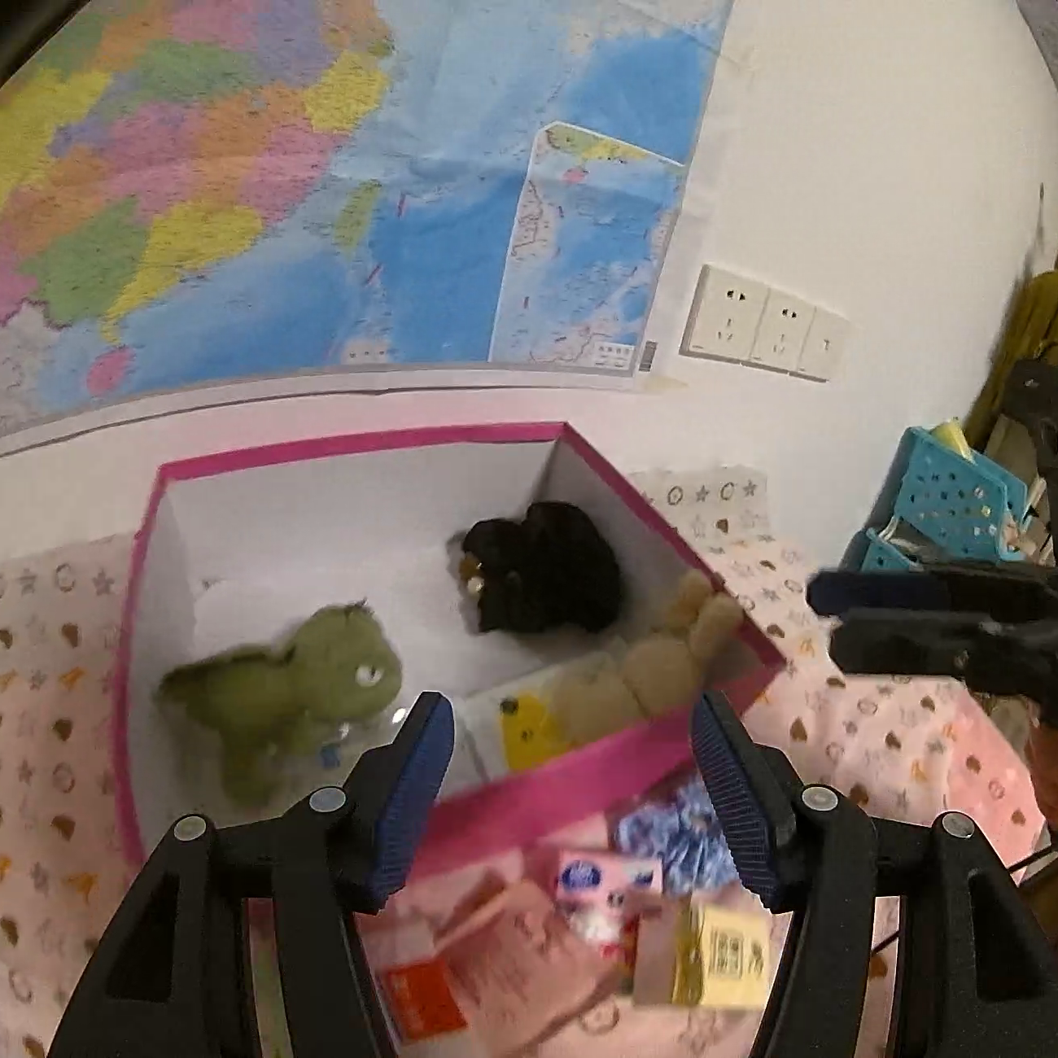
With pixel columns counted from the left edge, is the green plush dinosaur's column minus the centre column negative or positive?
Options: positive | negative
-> negative
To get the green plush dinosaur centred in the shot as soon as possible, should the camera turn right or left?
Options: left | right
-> left
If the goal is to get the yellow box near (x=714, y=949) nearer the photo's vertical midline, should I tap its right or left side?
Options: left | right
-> right
